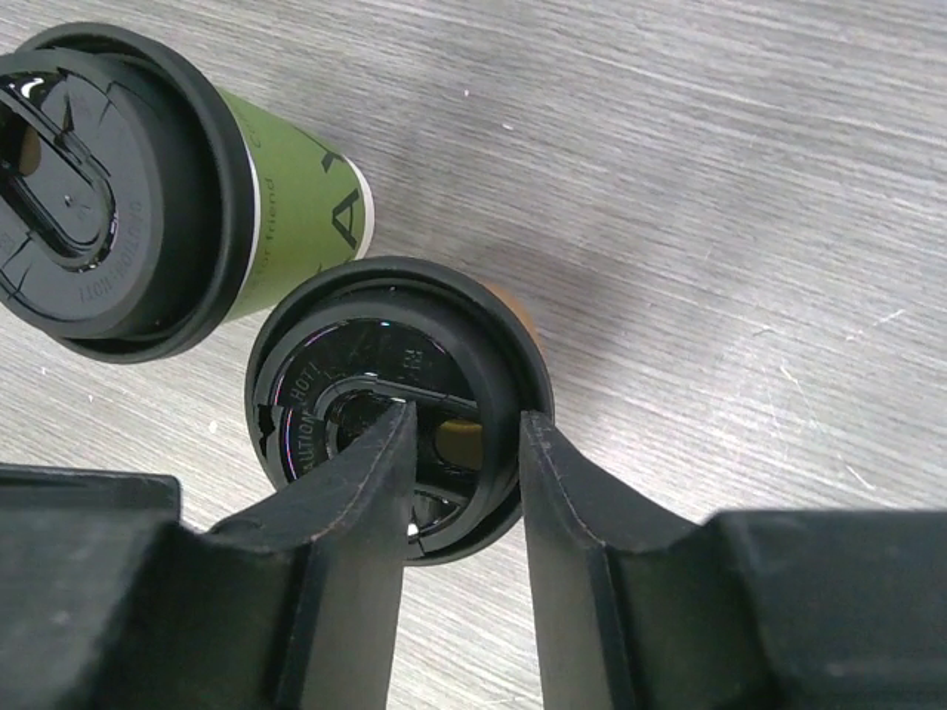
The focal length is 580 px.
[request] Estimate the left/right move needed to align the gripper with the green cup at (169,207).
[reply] 71 mm left
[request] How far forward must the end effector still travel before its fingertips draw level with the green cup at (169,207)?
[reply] 34 mm
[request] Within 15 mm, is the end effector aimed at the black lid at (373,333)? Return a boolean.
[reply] False
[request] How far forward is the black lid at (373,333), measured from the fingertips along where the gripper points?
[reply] 15 mm
